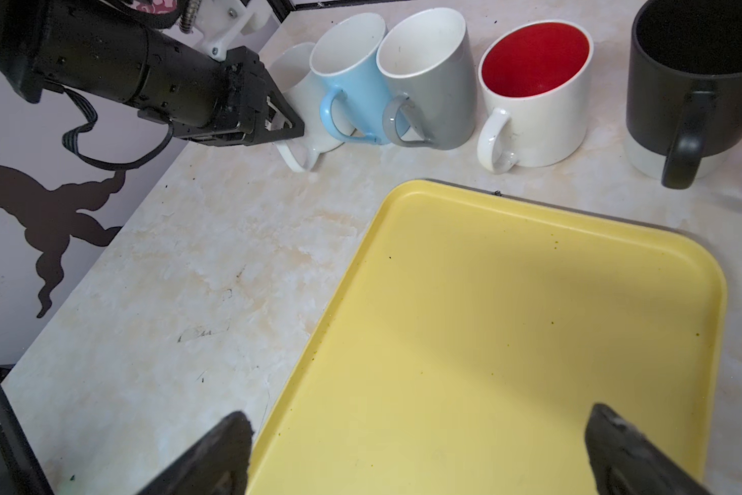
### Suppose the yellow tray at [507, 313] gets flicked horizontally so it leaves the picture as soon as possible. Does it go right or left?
Right.

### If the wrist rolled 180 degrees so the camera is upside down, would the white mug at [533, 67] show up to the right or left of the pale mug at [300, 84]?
Left.

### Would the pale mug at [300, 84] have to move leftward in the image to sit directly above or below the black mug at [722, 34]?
No.

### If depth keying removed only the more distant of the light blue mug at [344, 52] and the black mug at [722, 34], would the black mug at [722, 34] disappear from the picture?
No.

